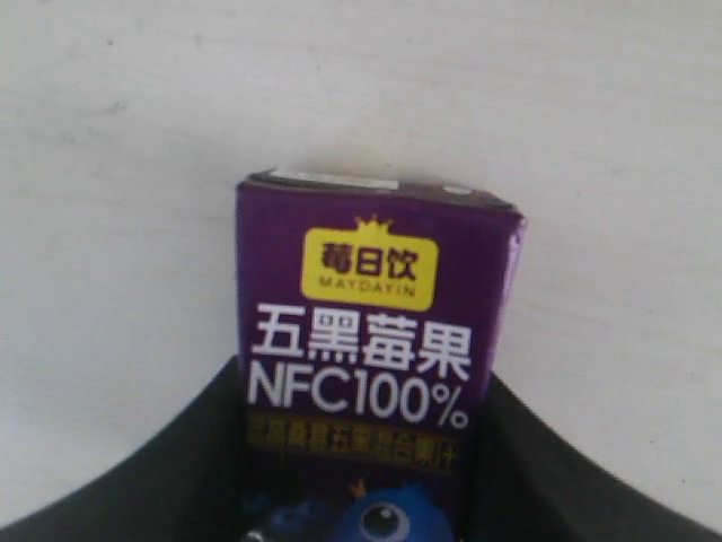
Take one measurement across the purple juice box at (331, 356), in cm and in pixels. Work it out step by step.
Actual size ≈ 4.2 cm
Endpoints: (239, 356), (492, 356)
Size in the image = 492 - 239 = 253 px
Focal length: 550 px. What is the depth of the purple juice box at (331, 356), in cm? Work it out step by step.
Distance = focal length * actual size / size in the image = 550 * 4.2 / 253 = 9.1 cm
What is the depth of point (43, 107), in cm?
12.5
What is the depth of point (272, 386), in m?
0.094
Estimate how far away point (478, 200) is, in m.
0.098
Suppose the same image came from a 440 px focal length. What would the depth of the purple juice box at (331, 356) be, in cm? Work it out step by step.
Distance = focal length * actual size / size in the image = 440 * 4.2 / 253 = 7.3 cm
